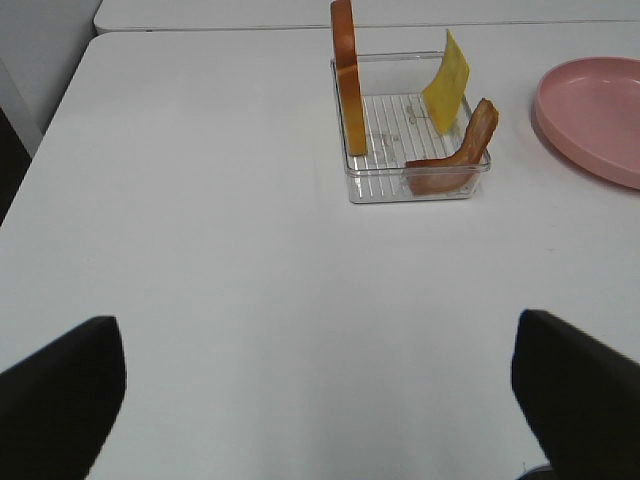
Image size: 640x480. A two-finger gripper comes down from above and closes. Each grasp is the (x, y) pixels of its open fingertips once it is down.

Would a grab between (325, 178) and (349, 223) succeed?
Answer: No

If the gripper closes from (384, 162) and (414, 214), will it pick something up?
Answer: No

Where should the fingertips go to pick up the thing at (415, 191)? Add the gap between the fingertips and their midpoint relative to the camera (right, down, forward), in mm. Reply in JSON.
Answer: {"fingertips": [[399, 158], [430, 199]], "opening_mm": 62, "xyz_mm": [95, -39, 485]}

